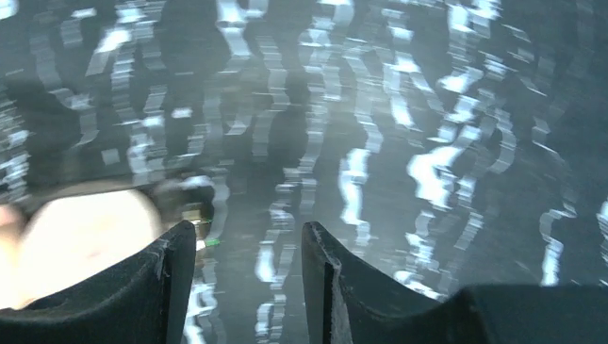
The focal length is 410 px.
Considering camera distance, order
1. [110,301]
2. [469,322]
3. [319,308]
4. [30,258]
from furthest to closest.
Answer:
[30,258], [319,308], [110,301], [469,322]

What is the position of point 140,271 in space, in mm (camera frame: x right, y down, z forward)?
(-38, 23, 91)

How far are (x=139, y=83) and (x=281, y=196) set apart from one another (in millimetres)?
122

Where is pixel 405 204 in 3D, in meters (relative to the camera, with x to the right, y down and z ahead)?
(0.069, 0.023, 0.287)

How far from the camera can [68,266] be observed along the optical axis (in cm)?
23.5

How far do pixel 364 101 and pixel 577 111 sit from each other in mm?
138

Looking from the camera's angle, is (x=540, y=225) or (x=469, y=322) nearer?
(x=469, y=322)

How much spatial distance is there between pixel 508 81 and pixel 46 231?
1.022 ft

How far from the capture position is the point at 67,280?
232 millimetres

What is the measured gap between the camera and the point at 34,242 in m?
0.242

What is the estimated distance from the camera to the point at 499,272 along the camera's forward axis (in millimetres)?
297

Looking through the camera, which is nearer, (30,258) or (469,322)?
(469,322)

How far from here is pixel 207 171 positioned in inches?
10.93

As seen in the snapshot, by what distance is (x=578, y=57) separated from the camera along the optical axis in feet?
0.902

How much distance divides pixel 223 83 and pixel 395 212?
146mm

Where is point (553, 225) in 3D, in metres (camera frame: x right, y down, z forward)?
(0.170, 0.037, 0.293)

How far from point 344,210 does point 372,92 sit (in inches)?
3.19

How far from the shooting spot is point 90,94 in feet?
0.872

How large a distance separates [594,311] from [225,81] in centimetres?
25.6

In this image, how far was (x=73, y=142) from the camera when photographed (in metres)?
0.271

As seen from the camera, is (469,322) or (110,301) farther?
(110,301)

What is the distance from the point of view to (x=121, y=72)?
0.264m

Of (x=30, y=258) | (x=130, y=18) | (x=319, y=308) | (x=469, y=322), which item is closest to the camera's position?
(x=469, y=322)
